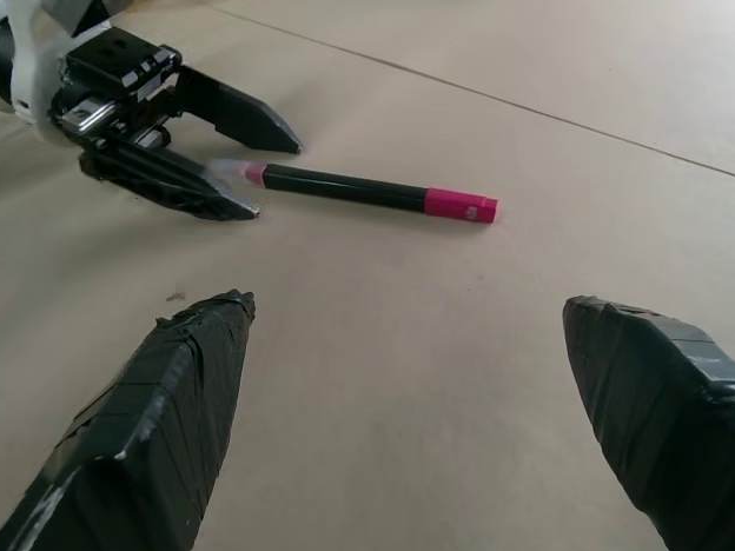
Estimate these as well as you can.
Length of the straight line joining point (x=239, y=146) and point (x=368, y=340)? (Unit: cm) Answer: That's roughly 15.1 centimeters.
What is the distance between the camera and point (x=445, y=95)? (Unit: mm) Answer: The depth is 277 millimeters.
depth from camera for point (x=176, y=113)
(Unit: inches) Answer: It's roughly 9.8 inches from the lens.
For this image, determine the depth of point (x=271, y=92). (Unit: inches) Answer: Looks like 11.6 inches.
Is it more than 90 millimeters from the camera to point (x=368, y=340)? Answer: yep
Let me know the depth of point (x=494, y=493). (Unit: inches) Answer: Roughly 5.3 inches.
